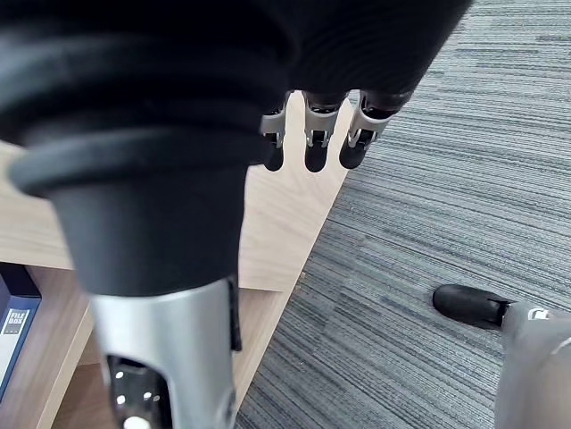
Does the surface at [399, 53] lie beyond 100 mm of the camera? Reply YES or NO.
NO

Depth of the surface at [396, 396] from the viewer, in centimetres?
52.1 cm

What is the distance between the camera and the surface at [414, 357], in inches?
20.6 in

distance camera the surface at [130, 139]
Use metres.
0.048 m

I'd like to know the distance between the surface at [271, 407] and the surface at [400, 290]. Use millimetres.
414 mm

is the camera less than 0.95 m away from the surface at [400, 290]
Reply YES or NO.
YES

